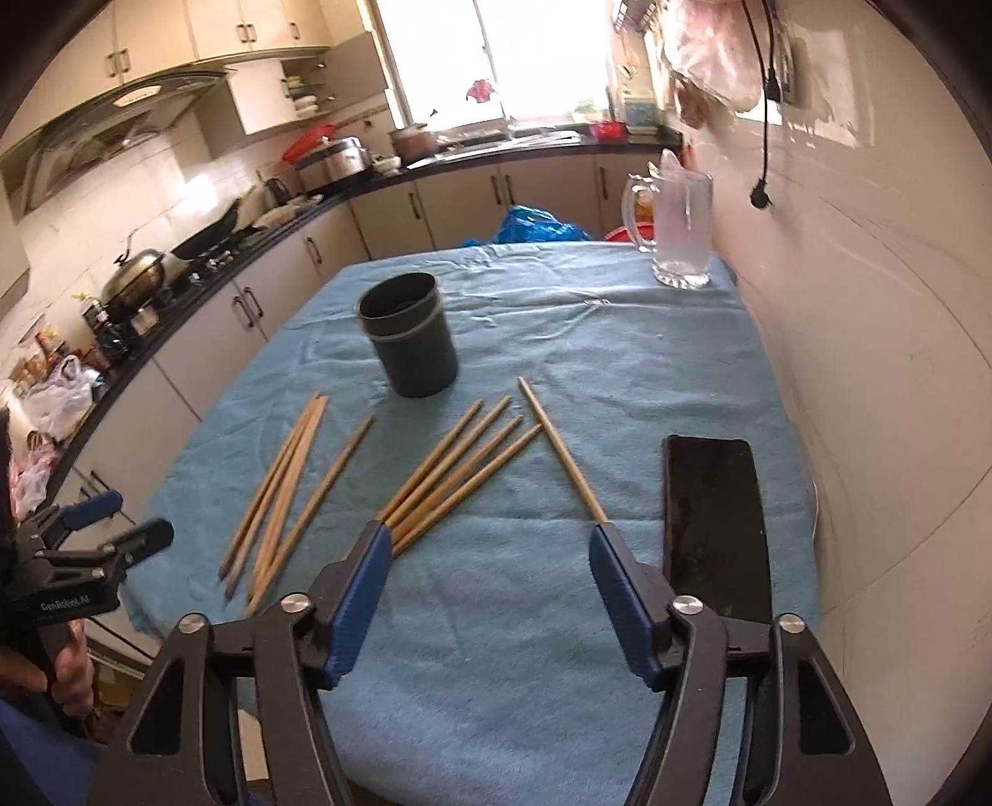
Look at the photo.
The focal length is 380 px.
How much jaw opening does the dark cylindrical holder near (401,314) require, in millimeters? 69mm
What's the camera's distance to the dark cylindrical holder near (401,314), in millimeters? 303mm
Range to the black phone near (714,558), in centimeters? 20.3cm
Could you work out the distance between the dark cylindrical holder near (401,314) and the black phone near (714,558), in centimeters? 29.9cm
